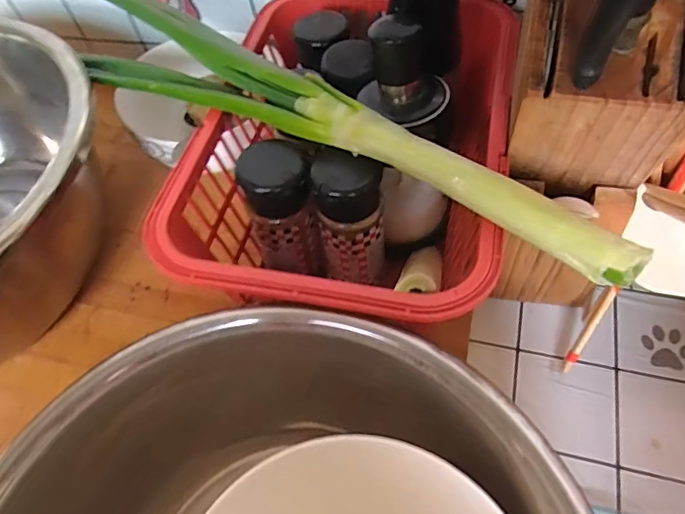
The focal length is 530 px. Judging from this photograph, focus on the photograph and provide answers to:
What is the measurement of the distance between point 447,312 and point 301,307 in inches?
2.61

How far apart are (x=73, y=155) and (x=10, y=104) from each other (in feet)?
0.48

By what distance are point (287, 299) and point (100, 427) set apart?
10.4 cm

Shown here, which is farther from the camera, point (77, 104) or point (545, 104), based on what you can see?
point (77, 104)

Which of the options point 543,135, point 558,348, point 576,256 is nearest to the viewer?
point 576,256

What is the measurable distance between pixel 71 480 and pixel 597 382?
0.30 meters

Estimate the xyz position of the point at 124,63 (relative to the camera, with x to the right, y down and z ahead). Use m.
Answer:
(-0.150, -0.134, 0.358)

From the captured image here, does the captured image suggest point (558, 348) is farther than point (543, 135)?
Yes

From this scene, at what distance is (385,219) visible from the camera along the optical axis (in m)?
0.35

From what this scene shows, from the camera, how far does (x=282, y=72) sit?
0.29 metres

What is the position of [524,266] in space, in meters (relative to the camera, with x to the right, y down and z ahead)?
(0.115, 0.006, 0.335)

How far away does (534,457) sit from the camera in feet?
0.66

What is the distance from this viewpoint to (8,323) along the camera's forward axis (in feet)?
1.05

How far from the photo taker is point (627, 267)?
20.6 centimetres

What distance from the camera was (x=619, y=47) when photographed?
0.21 metres

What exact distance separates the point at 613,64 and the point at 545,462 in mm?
159

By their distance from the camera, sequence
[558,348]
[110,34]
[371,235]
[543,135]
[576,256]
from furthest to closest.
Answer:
[110,34] → [558,348] → [371,235] → [543,135] → [576,256]

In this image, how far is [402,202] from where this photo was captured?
1.120ft

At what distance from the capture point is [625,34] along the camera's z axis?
214 millimetres

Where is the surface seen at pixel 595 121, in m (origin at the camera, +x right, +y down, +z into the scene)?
(0.108, -0.058, 0.226)

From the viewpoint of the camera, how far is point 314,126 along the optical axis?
0.921 feet

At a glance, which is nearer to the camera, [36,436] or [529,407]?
[36,436]

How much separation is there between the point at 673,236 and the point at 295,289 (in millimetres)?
236
